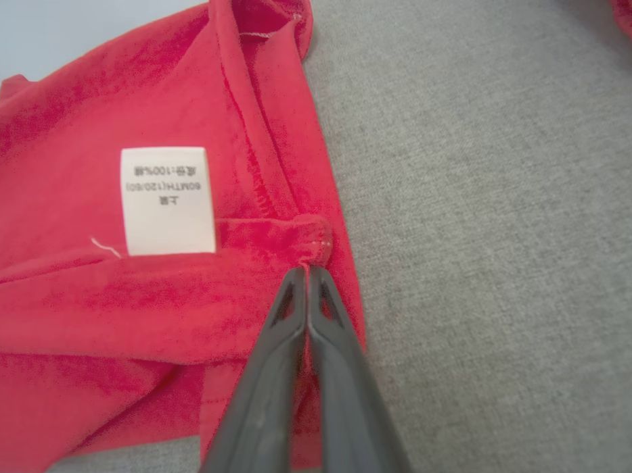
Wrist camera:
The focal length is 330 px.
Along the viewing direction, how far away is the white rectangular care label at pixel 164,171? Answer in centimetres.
It's about 10.0 centimetres away.

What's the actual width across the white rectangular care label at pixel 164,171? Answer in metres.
About 0.027 metres.

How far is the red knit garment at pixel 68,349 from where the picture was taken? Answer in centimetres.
10.5 centimetres, roughly.

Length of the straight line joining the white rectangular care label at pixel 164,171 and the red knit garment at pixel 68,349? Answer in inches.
Looks like 2.6 inches.

